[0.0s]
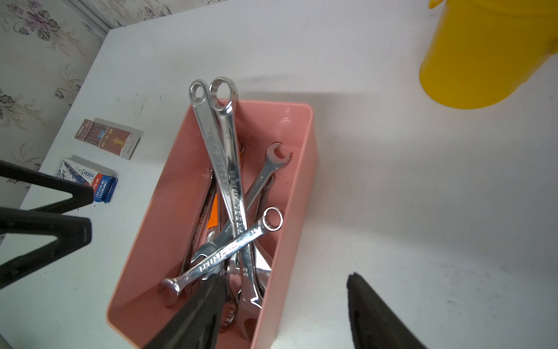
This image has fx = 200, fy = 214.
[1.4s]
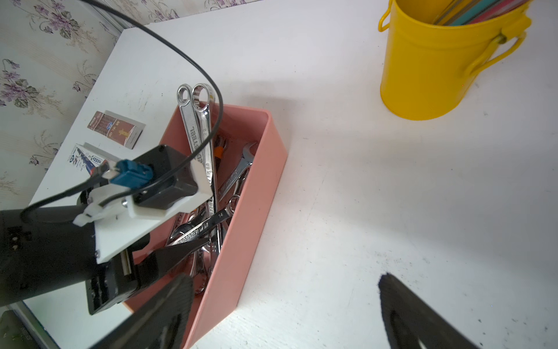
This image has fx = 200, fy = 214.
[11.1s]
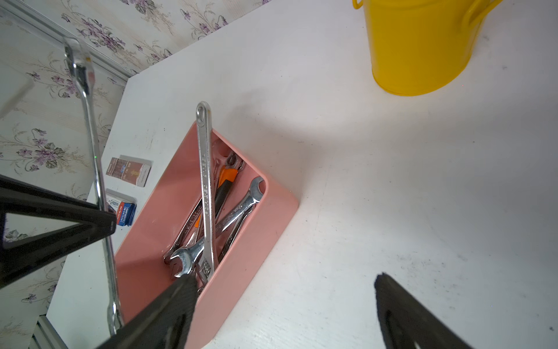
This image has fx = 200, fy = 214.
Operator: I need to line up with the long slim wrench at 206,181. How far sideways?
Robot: Left: 9.3 cm
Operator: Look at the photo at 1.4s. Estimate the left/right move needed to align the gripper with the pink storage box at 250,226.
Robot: Left: 3.5 cm
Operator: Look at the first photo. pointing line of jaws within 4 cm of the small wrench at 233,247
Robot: No
